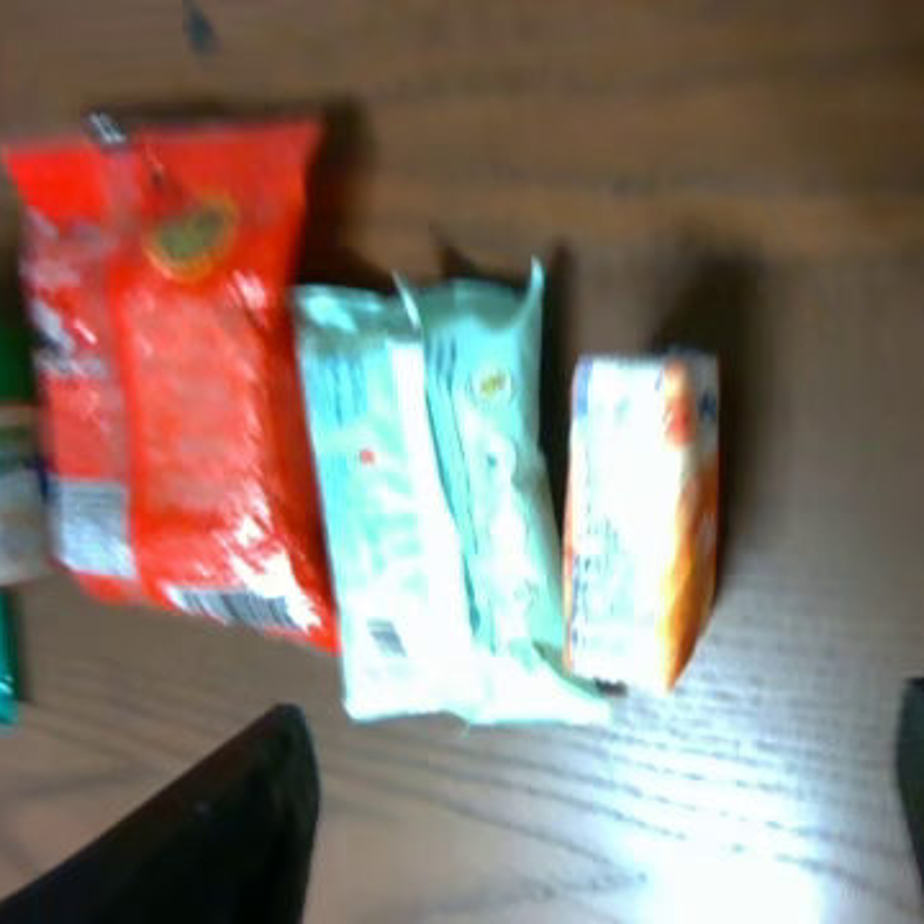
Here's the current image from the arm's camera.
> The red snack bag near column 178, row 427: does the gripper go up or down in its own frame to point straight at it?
down
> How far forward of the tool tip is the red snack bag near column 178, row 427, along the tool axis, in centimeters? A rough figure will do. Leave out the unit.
15
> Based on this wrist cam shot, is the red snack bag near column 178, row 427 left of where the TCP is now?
Yes
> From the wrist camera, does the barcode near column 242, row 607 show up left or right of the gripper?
left
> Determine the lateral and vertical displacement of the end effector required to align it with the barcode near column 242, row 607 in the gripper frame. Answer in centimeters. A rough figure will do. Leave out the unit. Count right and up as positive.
[-11, -8]
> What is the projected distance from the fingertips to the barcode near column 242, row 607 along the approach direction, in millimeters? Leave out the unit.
140
